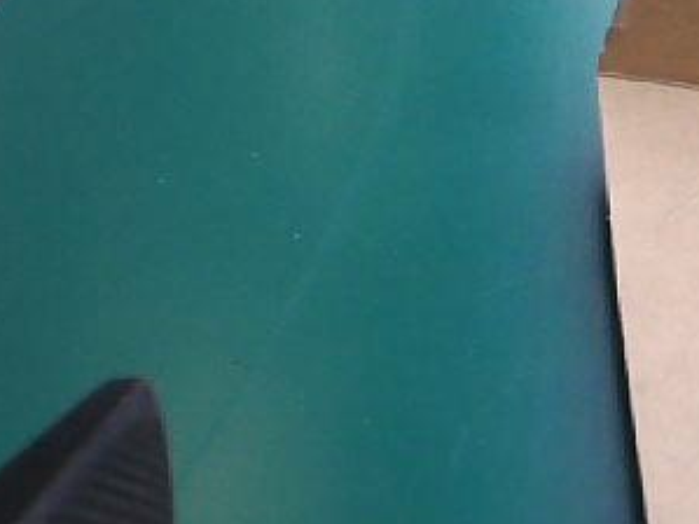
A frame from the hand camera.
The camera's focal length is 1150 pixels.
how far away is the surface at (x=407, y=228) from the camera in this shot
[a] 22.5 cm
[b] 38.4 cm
b
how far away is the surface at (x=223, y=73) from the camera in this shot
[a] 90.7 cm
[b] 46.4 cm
b
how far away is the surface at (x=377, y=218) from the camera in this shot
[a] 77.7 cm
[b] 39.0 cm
b
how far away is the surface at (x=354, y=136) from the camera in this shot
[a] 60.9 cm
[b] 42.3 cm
b
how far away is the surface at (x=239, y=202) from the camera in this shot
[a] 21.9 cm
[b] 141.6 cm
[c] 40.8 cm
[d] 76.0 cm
c
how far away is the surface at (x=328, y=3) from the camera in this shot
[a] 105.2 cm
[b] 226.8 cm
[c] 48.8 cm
c
